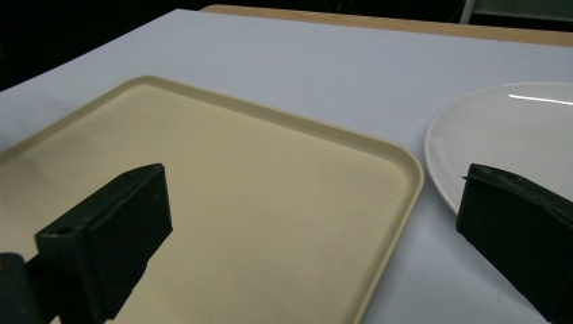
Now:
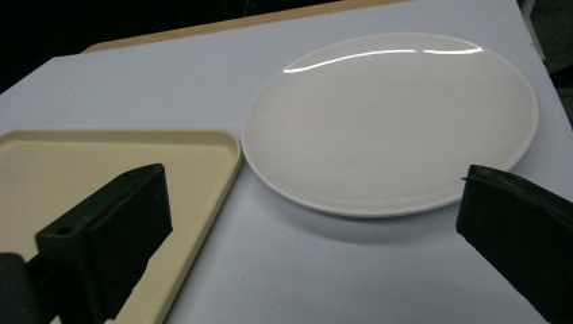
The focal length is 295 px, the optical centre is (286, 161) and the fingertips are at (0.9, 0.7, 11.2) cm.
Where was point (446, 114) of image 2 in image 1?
out of view
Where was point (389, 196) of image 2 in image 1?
out of view
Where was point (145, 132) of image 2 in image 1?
[296, 119]
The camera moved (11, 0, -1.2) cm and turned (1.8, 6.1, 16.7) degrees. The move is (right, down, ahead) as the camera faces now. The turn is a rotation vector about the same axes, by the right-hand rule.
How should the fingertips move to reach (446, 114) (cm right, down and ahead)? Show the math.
In image 1: out of view, so can't triangulate
Depth ~ 21.0 cm
Right of the camera = (x - centre x) * depth / focal length = (446 - 286) * 21.0 / 295 = 11.4 cm
Down from the camera = (y - centre y) * depth / focal length = (114 - 161) * 21.0 / 295 = -3.3 cm
Offset = (right, down, depth) - fingertips = (11.4, -3.3, 21.0) - (0.9, 0.7, 11.2) = (10.5, -4.0, 9.8) cm
Is that point where the fingertips would close? no
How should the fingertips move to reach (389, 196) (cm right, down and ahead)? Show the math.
In image 1: out of view, so can't triangulate
Depth ~ 17.2 cm
Right of the camera = (x - centre x) * depth / focal length = (389 - 286) * 17.2 / 295 = 6.0 cm
Down from the camera = (y - centre y) * depth / focal length = (196 - 161) * 17.2 / 295 = 2.0 cm
Offset = (right, down, depth) - fingertips = (6.0, 2.0, 17.2) - (0.9, 0.7, 11.2) = (5.1, 1.3, 6.0) cm
Is that point where the fingertips would close? no
